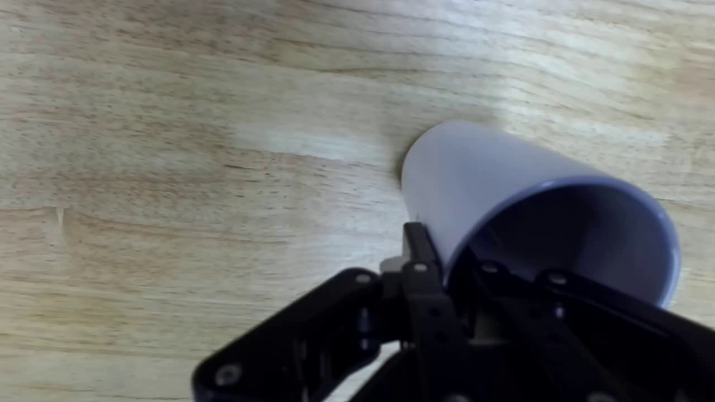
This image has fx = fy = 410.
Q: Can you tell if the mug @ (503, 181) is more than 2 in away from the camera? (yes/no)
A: yes
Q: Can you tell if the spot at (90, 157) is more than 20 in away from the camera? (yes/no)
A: no
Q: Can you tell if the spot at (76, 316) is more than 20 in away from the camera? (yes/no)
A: no
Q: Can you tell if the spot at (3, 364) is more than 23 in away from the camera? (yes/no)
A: no
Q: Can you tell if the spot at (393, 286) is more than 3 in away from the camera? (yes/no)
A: yes
